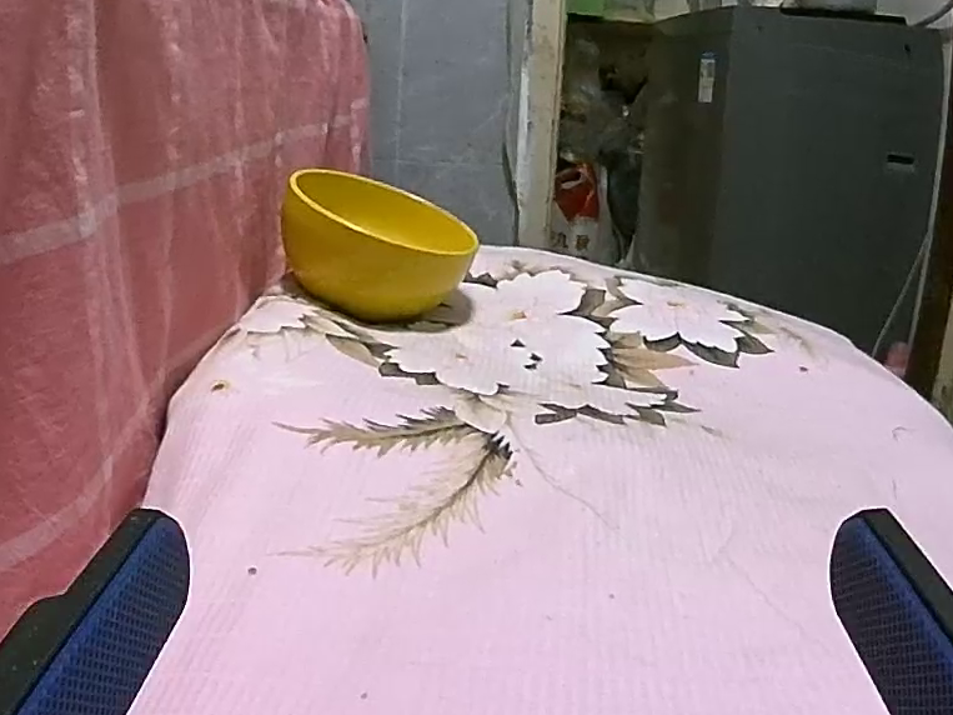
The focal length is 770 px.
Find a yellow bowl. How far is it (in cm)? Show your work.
Location: (379, 259)
Endpoints: (283, 215), (458, 286)
Size in pixels = sqrt((458 - 283)^2 + (286 - 215)^2) = 189 px
True size ≈ 12.3 cm
Distance = focal length * true size / size in pixels = 770 * 12.3 / 189 = 50.1 cm
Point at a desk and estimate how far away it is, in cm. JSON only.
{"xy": [561, 705], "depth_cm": 20.2}
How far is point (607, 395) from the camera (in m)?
0.45
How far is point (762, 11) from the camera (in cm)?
125.6
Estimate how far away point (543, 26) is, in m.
0.93
